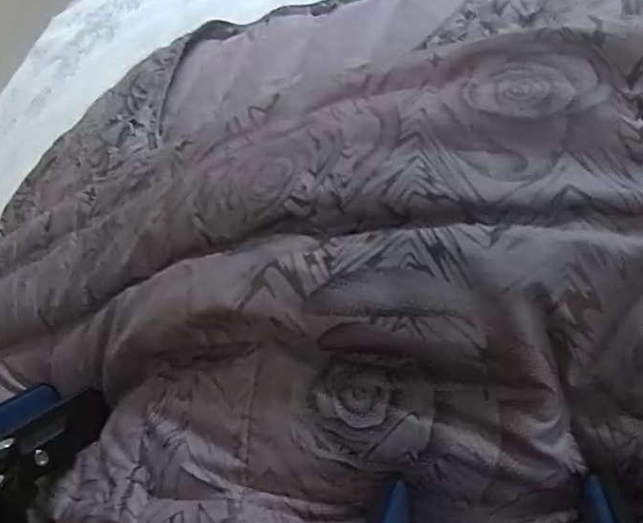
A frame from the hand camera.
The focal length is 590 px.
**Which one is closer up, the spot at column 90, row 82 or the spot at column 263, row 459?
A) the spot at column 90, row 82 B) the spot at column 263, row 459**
B

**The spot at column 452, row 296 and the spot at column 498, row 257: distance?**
0.012m

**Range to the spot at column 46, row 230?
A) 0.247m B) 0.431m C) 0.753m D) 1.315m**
A

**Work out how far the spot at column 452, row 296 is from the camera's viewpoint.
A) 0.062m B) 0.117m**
B

